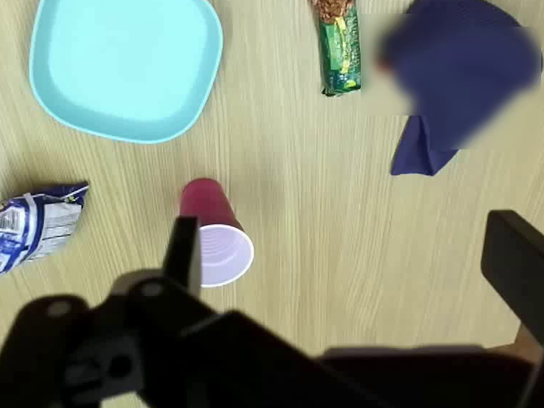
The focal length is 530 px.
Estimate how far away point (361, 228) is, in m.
0.77
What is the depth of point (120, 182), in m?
0.66
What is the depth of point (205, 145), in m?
0.65
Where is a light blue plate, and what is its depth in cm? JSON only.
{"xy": [128, 31], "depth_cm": 55.7}
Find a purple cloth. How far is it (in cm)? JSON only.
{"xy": [461, 55], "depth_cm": 56.5}
